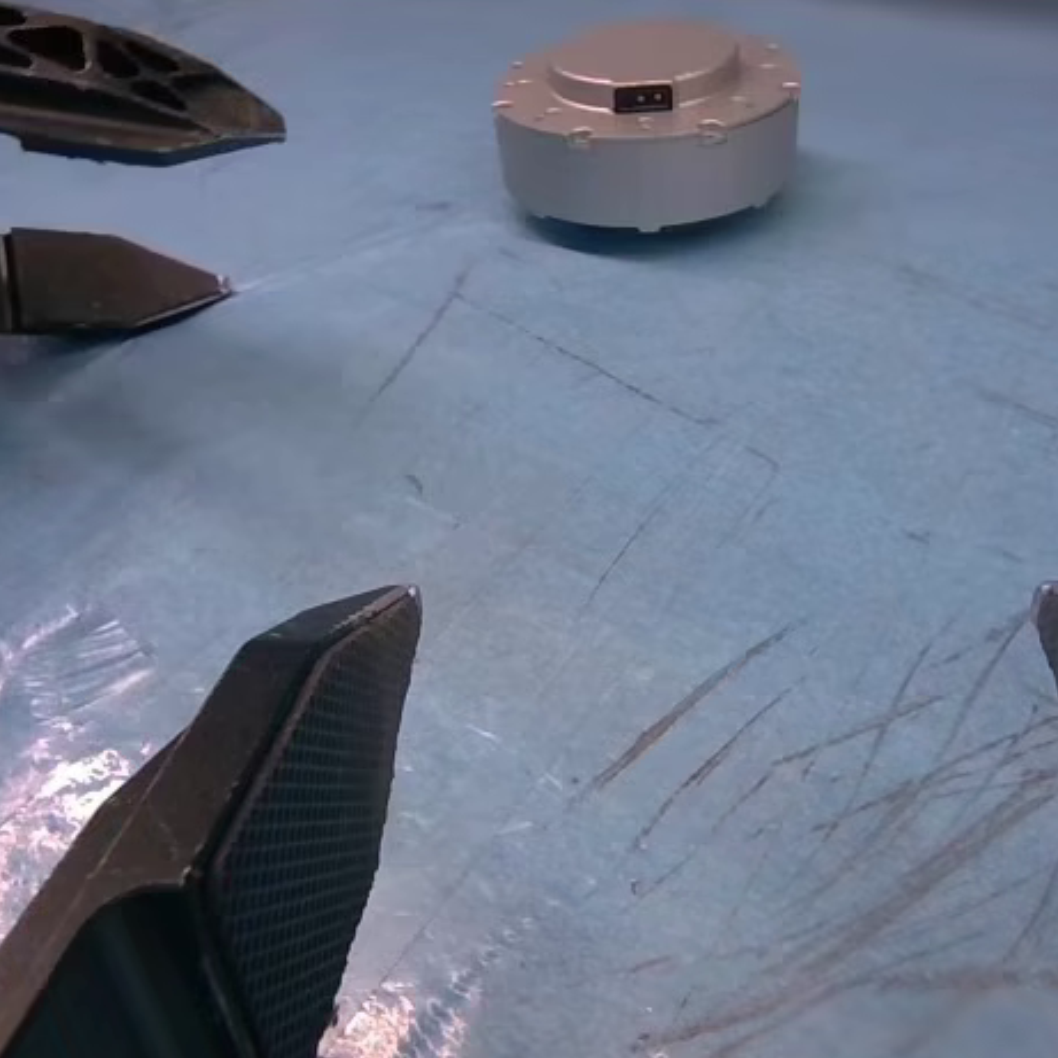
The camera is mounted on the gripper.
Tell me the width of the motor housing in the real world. 8.8 cm.
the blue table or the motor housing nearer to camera The blue table.
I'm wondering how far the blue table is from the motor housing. 14.9 cm.
